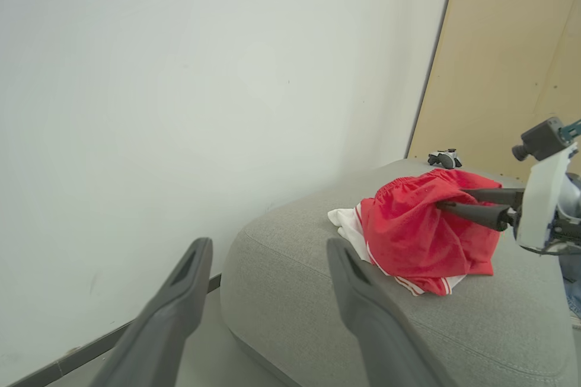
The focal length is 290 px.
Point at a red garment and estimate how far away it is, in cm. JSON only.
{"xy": [427, 245], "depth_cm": 37.6}
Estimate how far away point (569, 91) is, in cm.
146.2
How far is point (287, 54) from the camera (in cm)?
83.0
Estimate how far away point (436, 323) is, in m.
0.376
